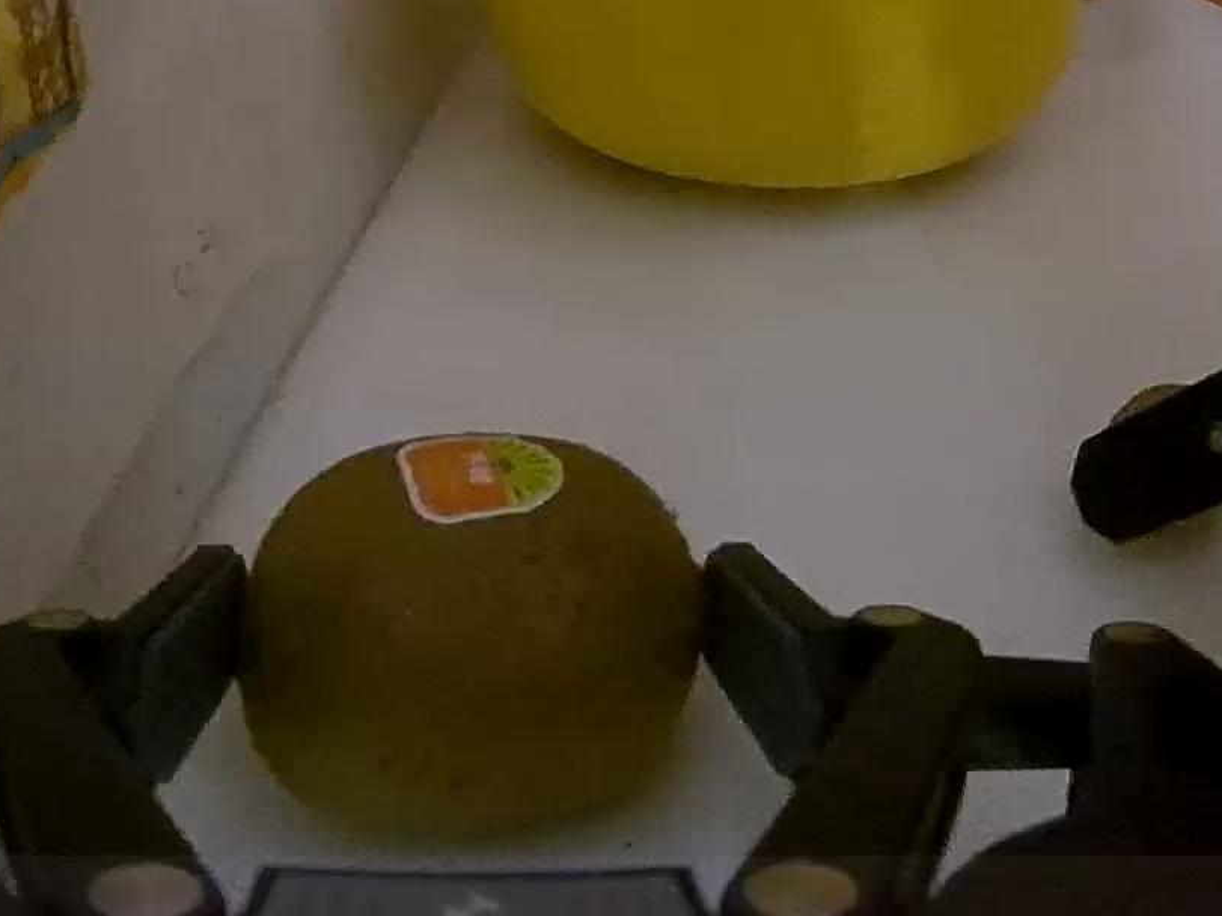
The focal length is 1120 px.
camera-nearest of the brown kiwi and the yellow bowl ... brown kiwi
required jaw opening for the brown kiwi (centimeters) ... 6
